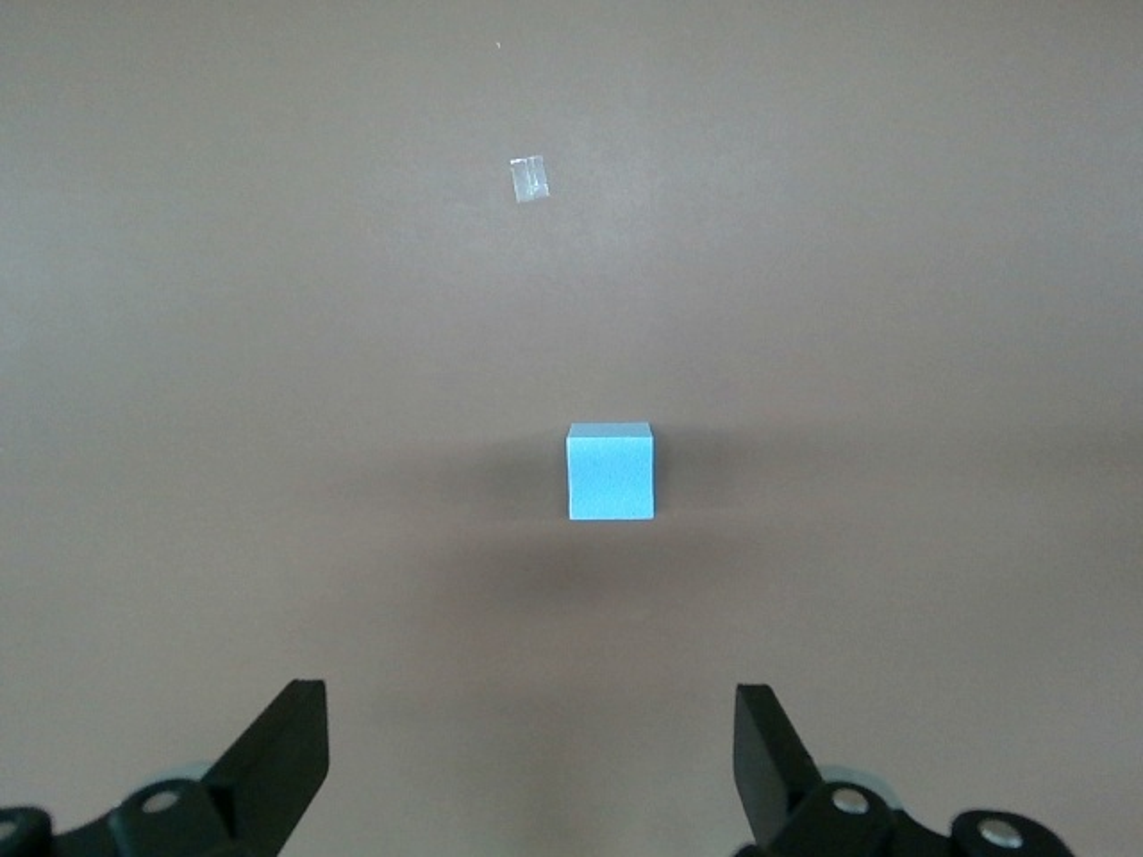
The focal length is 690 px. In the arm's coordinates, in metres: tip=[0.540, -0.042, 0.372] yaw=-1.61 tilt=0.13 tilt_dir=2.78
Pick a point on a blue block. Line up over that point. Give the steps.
Blue block: at (609, 454)
Where the gripper would land: (583, 412)
Gap right in the picture ~ 0.020 m
Gap up in the picture ~ -0.019 m
Picture right, in the arm's axes = (cos(yaw), sin(yaw)) = (cos(-1.61), sin(-1.61)) = (-0.039, -0.999)
Picture up, in the arm's axes = (-sin(yaw), cos(yaw)) = (0.999, -0.039)
Move = gap right * picture right + gap up * picture up = 0.020 * (-0.039, -0.999) + (-0.019) * (0.999, -0.039) = (-0.020, -0.019) m
New position = tip + move = (0.540, -0.042) + (-0.020, -0.019) = (0.520, -0.061) m
Distance to move = sqrt((-0.020)**2 + (-0.019)**2) = 0.028 m
Lined up before moving (within 0.02 m)? 0.028 >= 0.02, so no
